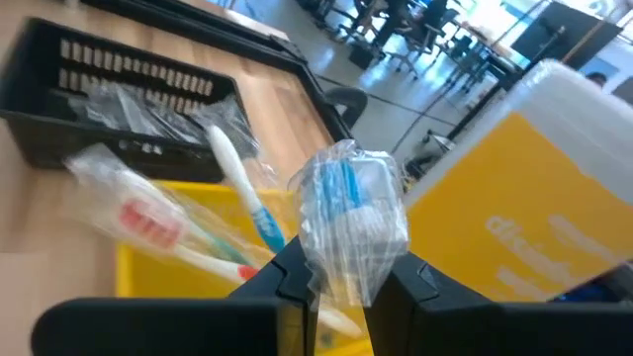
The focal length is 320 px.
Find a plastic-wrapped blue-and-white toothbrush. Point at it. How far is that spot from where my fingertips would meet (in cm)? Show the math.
Where the fingertips would meet: at (344, 234), depth ≈ 10.9 cm
Plastic-wrapped blue-and-white toothbrush: at (345, 207), depth ≈ 7.3 cm
Forward = object depth − fingertip depth = 7.3 − 10.9 = -3.6 cm
Right of the fingertips ≈ -0.3 cm
Down from the fingertips ≈ -1.2 cm
Straight-line distance = √(forward² + right² + down²) = √((-3.6)² + (-0.3)² + (-1.2)²) = 3.8 cm
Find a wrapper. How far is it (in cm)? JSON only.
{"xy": [340, 251], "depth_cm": 7.0}
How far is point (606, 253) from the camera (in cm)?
15.1
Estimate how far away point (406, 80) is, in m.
4.313
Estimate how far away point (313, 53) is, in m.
3.346
